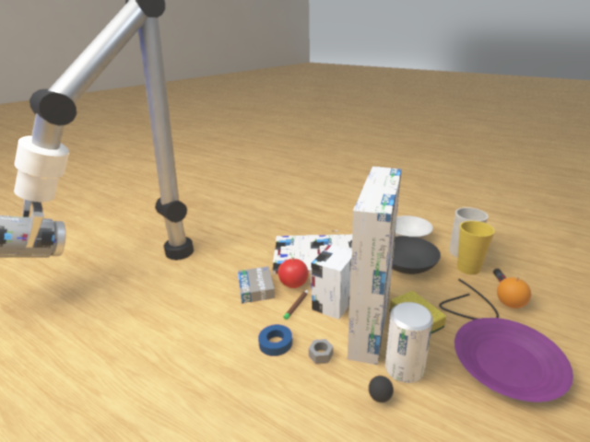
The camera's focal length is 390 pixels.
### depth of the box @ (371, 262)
578 mm

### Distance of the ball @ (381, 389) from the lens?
582 mm

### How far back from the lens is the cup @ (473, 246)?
848 mm

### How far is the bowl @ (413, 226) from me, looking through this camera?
1078 mm

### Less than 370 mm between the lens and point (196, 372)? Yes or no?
No

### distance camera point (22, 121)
2433 mm

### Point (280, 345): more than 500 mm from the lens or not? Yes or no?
Yes

